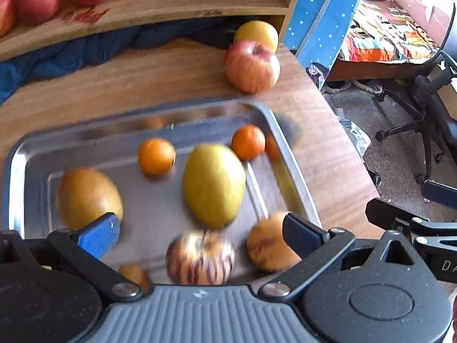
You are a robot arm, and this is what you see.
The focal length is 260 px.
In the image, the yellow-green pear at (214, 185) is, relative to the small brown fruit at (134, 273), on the right.
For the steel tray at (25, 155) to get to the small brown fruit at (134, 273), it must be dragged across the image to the right.
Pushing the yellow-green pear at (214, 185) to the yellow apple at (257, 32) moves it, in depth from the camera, farther
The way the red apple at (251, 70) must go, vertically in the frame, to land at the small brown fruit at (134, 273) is down.
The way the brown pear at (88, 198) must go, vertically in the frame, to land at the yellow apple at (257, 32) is up.
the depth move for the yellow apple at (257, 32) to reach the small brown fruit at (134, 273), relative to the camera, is closer
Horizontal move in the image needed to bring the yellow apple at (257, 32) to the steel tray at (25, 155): left.
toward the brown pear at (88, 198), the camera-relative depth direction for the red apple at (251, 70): closer
